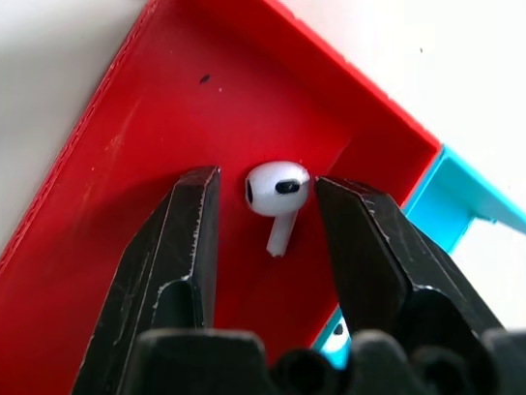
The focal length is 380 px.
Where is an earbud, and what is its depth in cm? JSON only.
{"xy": [278, 184], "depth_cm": 10.3}
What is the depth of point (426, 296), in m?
0.060
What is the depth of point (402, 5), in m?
0.127
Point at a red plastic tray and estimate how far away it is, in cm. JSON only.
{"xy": [218, 79], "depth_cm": 10.1}
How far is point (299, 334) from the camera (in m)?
0.097
